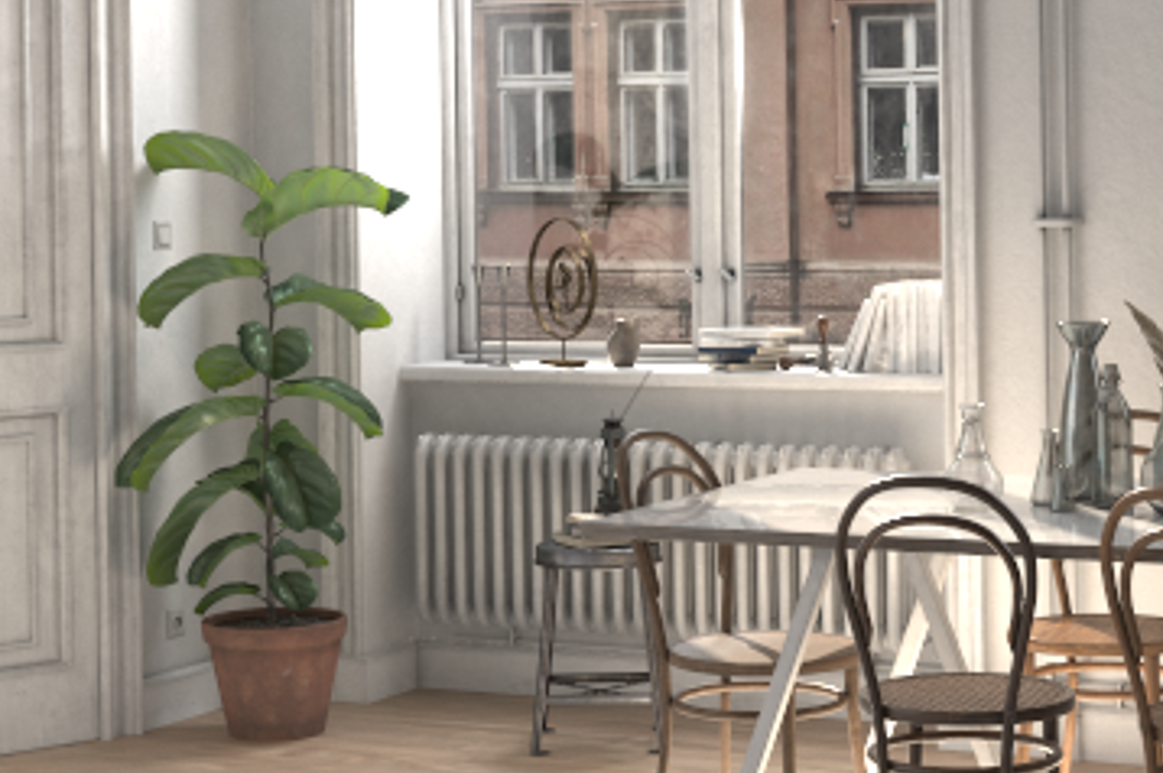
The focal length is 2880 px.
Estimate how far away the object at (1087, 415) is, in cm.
624.3
